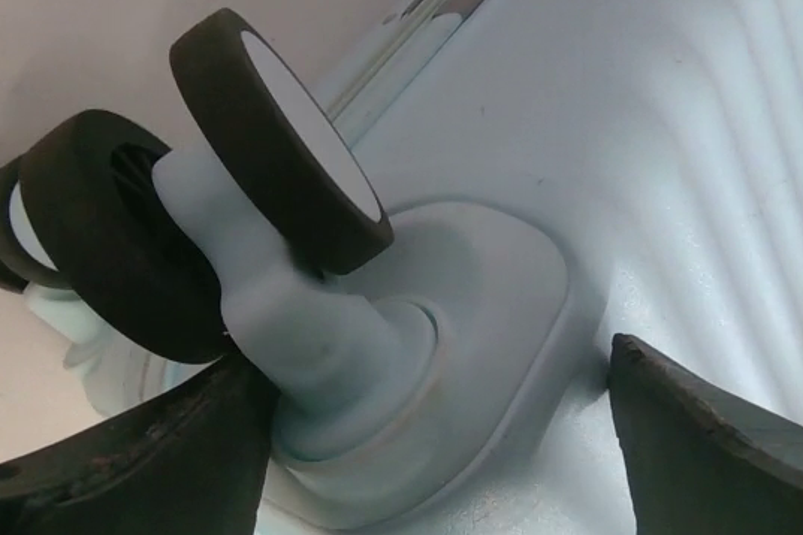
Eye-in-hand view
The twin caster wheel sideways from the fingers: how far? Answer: left by 2.4 in
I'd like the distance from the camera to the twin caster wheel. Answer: roughly 4.0 in
